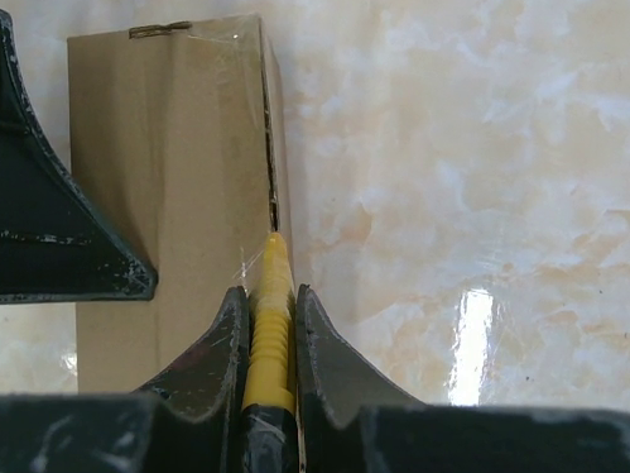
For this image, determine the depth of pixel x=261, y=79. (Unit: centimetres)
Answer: Roughly 21.4cm.
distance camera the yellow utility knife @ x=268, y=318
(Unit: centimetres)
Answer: Roughly 12.1cm.
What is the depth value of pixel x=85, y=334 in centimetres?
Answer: Roughly 21.5cm.
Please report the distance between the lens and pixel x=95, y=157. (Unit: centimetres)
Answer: Roughly 21.9cm.
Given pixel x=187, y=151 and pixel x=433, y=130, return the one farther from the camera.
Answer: Pixel x=433, y=130.
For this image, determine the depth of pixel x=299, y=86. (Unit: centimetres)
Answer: Roughly 26.6cm.
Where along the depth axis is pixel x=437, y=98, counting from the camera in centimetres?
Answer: Roughly 26.1cm.
